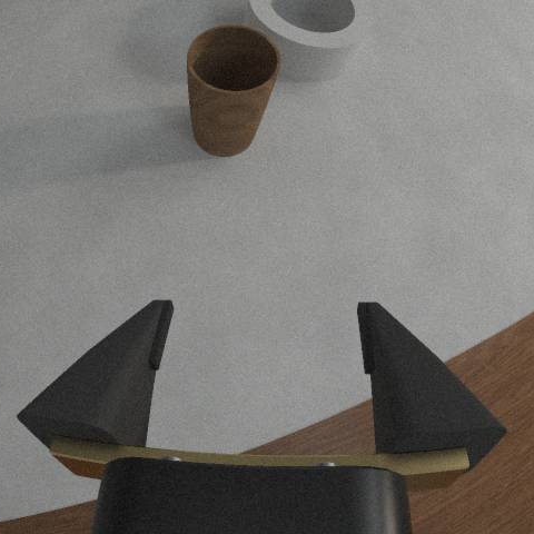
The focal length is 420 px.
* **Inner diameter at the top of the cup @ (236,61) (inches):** 2.1 inches
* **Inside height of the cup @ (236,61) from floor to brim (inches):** 3.4 inches
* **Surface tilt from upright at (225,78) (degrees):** 3°
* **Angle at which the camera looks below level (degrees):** 75°
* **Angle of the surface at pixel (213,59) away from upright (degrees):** 2°
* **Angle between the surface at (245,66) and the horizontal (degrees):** 88°
